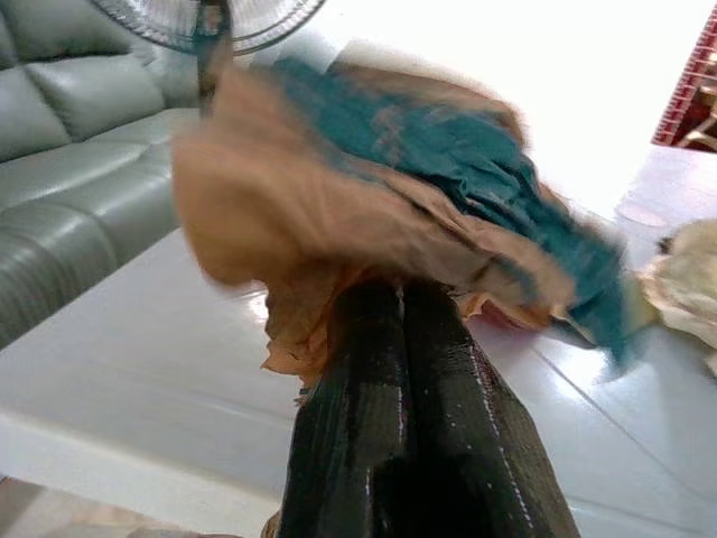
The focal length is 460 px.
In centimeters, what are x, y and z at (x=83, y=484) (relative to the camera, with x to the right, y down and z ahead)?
(-10.6, 8.2, 17.3)

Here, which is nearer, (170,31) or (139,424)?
(139,424)

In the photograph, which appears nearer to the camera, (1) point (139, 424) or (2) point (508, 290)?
(2) point (508, 290)

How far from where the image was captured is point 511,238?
84 mm

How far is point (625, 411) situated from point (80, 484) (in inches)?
9.60

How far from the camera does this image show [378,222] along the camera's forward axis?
7.8cm

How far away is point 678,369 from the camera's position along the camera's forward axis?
0.846 ft

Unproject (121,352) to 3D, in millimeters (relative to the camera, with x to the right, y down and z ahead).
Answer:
(-114, 39, 215)

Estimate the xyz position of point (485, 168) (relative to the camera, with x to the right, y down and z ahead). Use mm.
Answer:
(24, -20, 88)

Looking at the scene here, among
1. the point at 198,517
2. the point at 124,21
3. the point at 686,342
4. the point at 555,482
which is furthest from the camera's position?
the point at 124,21

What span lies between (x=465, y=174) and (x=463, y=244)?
15mm

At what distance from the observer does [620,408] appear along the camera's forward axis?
22.5 centimetres

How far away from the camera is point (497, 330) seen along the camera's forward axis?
0.265 meters

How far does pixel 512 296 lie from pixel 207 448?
0.144 m

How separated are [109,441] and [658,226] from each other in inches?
19.77

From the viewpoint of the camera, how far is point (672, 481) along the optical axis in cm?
19.2

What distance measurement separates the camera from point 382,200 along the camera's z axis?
7.9cm

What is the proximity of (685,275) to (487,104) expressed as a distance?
0.905 feet

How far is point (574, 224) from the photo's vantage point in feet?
0.313

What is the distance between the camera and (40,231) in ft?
2.822

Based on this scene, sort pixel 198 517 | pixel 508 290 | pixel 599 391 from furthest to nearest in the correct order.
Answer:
1. pixel 599 391
2. pixel 198 517
3. pixel 508 290

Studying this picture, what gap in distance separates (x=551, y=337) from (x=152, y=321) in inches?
8.74

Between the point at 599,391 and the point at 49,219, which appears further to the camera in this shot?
the point at 49,219
